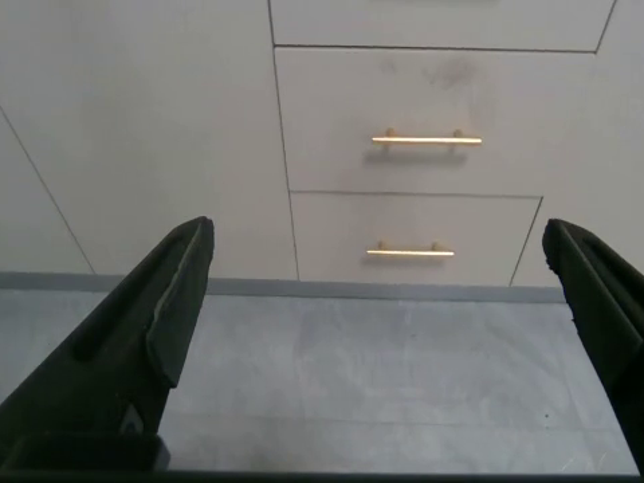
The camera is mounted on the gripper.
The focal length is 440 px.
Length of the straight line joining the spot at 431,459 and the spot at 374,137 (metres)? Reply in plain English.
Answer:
Measured point to point, the spot at 431,459 and the spot at 374,137 are 0.505m apart.
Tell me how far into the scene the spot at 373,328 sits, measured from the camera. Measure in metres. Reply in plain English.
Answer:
Measured from the camera, the spot at 373,328 is 0.862m away.
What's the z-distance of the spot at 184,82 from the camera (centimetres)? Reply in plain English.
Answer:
Seen from the camera, the spot at 184,82 lies at a depth of 57.9cm.
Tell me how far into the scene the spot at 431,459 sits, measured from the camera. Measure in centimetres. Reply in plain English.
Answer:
Along the camera's viewing axis, the spot at 431,459 is 67.6cm out.
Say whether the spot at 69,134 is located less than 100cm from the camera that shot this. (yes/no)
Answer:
yes
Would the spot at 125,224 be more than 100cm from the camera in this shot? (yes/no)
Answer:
no
